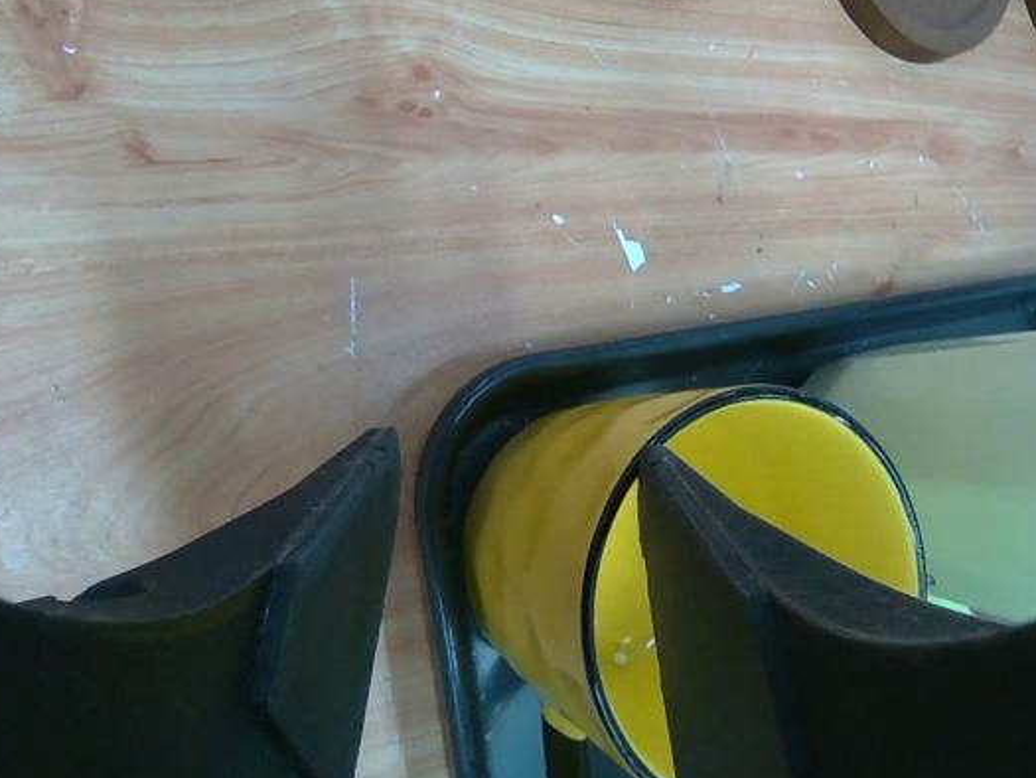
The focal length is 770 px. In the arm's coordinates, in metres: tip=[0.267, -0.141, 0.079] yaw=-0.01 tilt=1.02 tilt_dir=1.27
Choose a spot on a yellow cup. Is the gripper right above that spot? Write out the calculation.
Yellow cup: at (547, 544)
Spot straight below the gripper: (425, 447)
Error right in the picture ≈ 0.013 m
Error up in the picture ≈ -0.019 m
Picture right, in the arm's axes = (cos(yaw), sin(yaw)) = (cos(-0.01), sin(-0.01)) = (1.000, -0.010)
Picture up, in the arm's axes = (-sin(yaw), cos(yaw)) = (0.010, 1.000)
Move = error right · picture right + error up · picture up = 0.013 · (1.000, -0.010) + (-0.019) · (0.010, 1.000) = (0.013, -0.019) m
Goal = tip + move = (0.267, -0.141) + (0.013, -0.019) = (0.280, -0.160) m
Length of the move = √(0.013² + (-0.019)²) = 0.023 m
Lined up (within 0.02 m)? 0.023 ≥ 0.02, so no
